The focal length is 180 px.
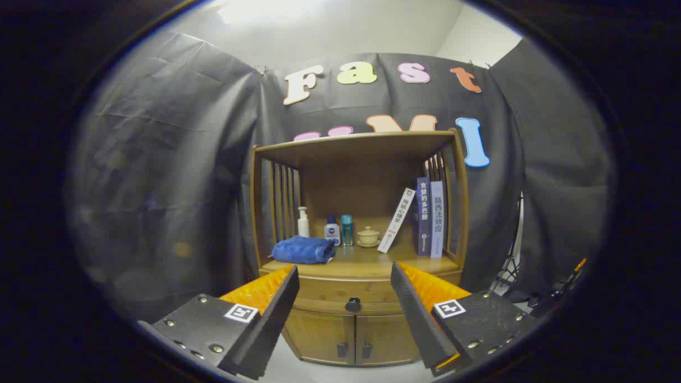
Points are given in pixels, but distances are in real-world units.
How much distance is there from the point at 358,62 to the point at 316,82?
30.9 cm

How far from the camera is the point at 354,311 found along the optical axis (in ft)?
1.156

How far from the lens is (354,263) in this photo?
1.579 feet

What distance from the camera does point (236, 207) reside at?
0.826 m

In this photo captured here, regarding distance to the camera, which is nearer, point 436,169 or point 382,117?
point 436,169

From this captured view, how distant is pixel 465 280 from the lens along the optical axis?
2.243 ft

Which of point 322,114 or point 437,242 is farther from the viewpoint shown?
point 322,114

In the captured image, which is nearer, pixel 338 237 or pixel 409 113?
pixel 338 237

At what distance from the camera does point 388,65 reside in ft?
2.675

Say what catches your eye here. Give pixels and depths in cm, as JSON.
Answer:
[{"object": "small lidded cup", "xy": [368, 236], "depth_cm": 62.4}, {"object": "closed drawer", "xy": [349, 293], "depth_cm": 37.4}, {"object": "countertop", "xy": [369, 262], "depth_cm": 48.1}, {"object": "folded blue towel", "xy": [303, 250], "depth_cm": 47.5}]

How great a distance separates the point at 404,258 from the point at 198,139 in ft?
3.188

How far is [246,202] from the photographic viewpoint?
0.838 metres

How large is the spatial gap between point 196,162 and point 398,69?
119.3 centimetres

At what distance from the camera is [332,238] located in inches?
26.73

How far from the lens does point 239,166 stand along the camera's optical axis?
2.811 feet

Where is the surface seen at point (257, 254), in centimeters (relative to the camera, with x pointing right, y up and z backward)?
(-22.8, -19.3, -43.3)

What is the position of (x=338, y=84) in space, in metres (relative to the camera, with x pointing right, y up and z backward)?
(-0.015, 0.692, -0.859)

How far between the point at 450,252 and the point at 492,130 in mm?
845
